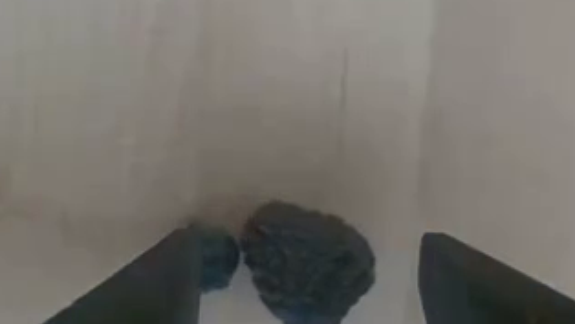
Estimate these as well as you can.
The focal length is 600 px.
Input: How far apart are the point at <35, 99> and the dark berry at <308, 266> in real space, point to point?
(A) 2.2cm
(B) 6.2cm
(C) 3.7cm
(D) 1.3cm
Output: B
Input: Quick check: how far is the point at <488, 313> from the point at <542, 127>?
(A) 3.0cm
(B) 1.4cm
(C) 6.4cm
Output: C
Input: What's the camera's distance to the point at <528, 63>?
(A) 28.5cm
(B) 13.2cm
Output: B
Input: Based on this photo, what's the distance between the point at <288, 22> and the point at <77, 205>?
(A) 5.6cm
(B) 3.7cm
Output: A
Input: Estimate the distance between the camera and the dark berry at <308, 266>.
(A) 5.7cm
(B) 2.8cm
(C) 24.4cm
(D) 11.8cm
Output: D
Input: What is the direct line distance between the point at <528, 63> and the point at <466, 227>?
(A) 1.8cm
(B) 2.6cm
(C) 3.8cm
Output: C
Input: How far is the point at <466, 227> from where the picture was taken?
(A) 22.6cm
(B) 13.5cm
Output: B
